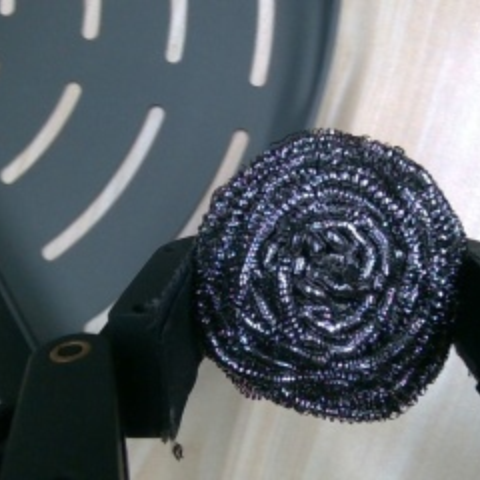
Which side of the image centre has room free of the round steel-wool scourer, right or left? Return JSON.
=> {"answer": "left"}
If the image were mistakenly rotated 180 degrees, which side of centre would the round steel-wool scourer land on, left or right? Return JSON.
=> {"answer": "left"}
